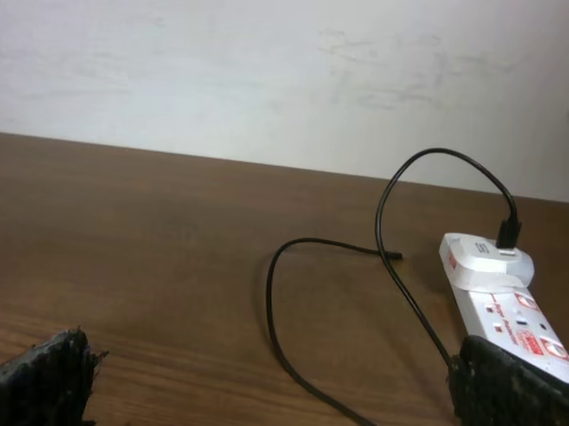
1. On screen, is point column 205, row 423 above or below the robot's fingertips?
below
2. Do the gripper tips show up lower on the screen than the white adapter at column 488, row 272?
yes
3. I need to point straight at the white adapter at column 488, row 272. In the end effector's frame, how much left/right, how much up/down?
0.186 meters right and 0.118 meters down
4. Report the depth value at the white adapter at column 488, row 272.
0.337 meters
